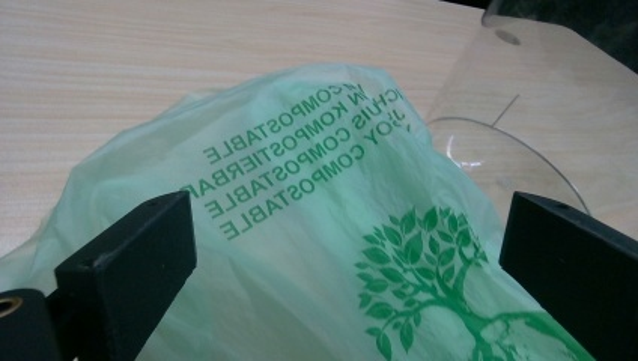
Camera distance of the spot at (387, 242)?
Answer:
15.1 cm.
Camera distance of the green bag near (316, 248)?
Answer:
14.7 cm.
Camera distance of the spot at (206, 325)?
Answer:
12.1 cm.
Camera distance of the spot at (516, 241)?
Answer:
8.8 cm.
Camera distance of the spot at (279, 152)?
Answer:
16.8 cm.
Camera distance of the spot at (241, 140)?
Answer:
16.8 cm.
